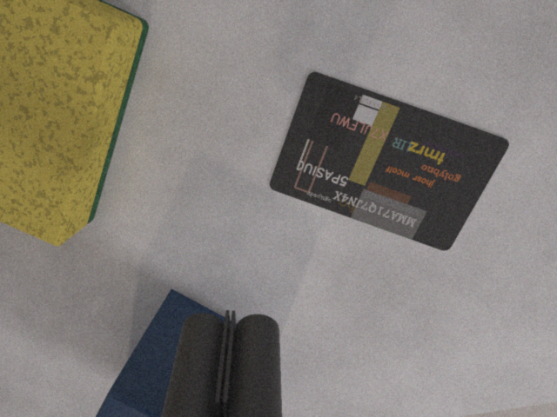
Let me know the depth of point (362, 23). [centimeters]
Answer:
About 16.9 cm from the camera.
What's the depth of the card located at (385, 162) in this frame? [centimeters]
Answer:
I'd estimate 18.6 cm.
which one closer to camera, the sponge located at (30, 108) or point (122, 207)?
Answer:
the sponge located at (30, 108)
